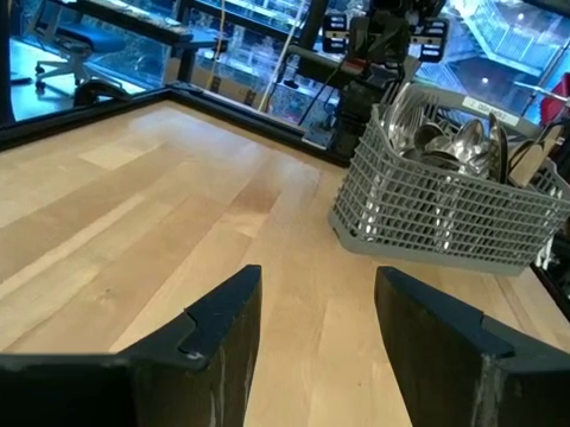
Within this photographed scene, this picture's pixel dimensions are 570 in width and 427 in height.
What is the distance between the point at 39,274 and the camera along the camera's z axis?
29.3 cm

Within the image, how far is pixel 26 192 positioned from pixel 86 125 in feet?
0.68

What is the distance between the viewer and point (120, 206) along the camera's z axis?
40.7cm

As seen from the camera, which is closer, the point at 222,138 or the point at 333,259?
the point at 333,259

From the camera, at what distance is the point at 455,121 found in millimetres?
521

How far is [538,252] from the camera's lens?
56.8cm

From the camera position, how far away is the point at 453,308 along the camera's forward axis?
0.08 meters

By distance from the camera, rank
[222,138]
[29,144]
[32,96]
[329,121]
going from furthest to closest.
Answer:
[32,96]
[329,121]
[222,138]
[29,144]

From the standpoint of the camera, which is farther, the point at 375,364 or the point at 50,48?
the point at 50,48

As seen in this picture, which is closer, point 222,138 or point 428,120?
point 428,120

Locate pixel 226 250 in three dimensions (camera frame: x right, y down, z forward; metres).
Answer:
(-0.062, 0.039, 0.402)

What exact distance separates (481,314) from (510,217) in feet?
1.68

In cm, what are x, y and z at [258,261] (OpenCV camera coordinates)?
(-2.8, 5.0, 40.3)

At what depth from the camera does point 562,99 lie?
6.872 feet

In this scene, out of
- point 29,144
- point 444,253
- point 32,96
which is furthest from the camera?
point 32,96

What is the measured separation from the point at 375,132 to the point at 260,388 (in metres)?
0.32

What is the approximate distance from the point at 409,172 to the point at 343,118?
0.32 meters

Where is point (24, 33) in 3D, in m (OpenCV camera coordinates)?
(-2.114, -1.458, 3.033)

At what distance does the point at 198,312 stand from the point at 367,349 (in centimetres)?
30.1

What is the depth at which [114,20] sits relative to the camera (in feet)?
6.41

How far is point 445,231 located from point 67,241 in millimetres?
437

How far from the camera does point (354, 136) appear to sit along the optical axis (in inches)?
29.28

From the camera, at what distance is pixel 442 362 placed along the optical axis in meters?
0.07
